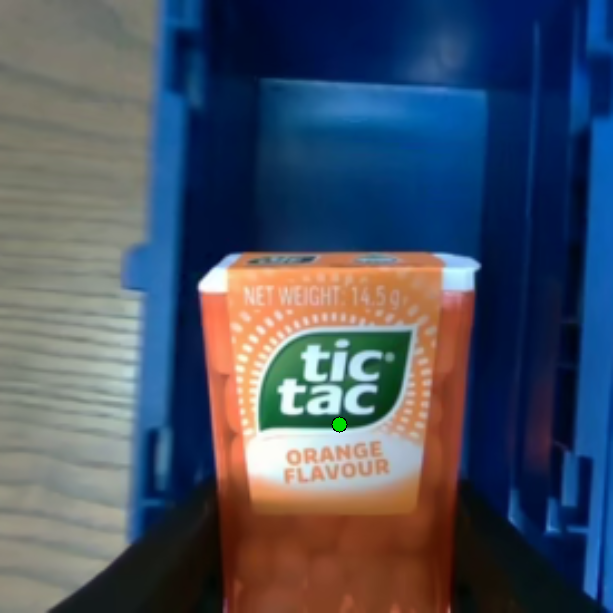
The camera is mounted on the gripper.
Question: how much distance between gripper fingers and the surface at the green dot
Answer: 2.5 cm

